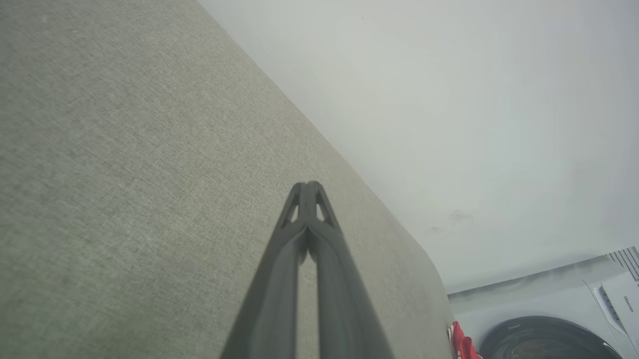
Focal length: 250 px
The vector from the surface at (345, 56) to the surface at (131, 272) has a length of 57.6 centimetres.
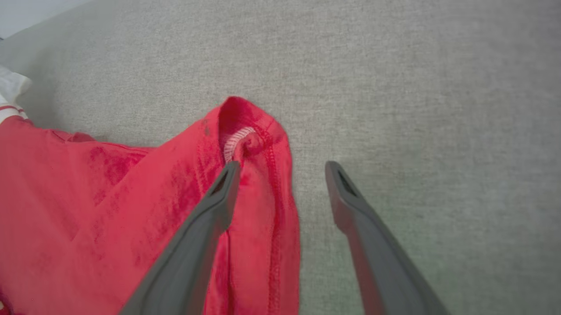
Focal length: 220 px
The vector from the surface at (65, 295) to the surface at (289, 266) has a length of 17.9 centimetres.
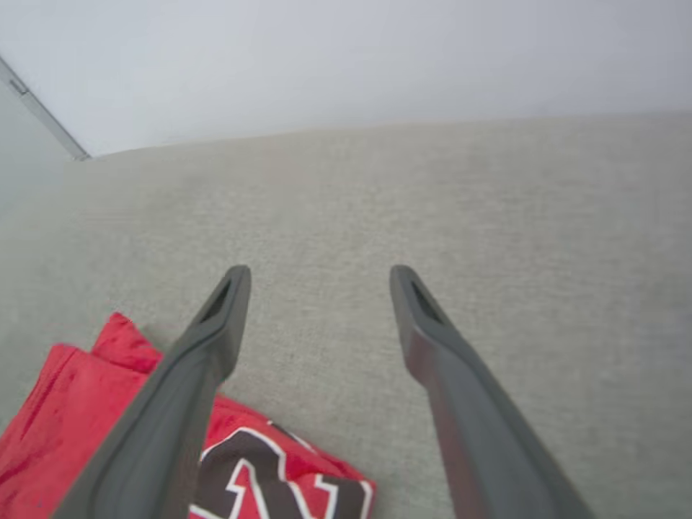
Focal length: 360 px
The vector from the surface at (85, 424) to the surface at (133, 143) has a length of 82.3 centimetres.
